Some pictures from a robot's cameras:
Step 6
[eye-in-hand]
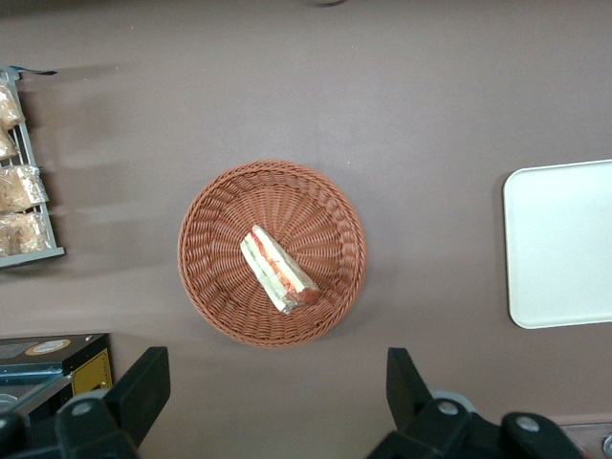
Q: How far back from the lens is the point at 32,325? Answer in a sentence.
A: The point at 32,325 has a depth from the camera of 651mm.
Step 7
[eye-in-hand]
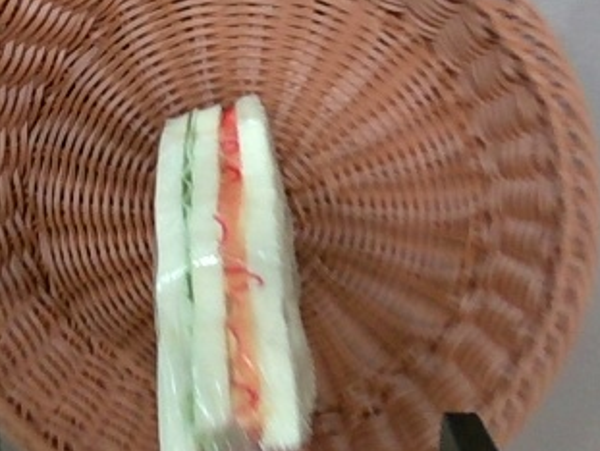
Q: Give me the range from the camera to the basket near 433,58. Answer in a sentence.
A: The distance from the camera to the basket near 433,58 is 338mm.
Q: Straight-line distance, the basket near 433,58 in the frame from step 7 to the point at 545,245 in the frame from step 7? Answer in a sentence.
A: The distance from the basket near 433,58 in the frame from step 7 to the point at 545,245 in the frame from step 7 is 96mm.
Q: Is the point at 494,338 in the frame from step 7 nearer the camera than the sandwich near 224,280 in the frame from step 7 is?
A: No
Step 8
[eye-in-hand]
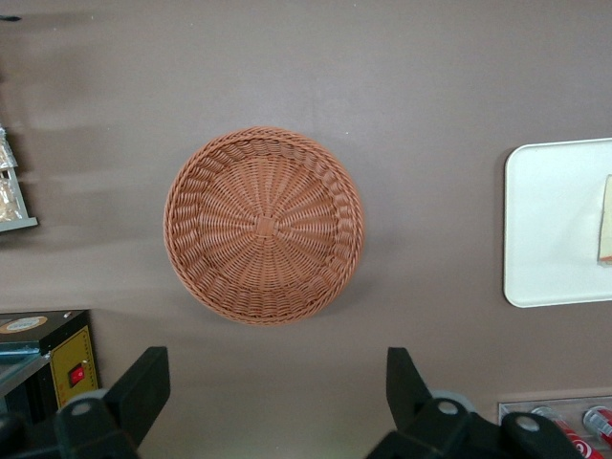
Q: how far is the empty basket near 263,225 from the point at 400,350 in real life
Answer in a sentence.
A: The vector from the point at 400,350 to the empty basket near 263,225 has a length of 460mm.
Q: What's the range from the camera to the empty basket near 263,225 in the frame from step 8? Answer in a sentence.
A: The image puts the empty basket near 263,225 in the frame from step 8 at a depth of 585mm.
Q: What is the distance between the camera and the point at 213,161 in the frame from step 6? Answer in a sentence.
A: The point at 213,161 in the frame from step 6 is at a depth of 612mm.
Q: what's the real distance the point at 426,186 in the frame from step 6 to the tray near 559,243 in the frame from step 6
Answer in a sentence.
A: The straight-line distance between the point at 426,186 in the frame from step 6 and the tray near 559,243 in the frame from step 6 is 237mm.
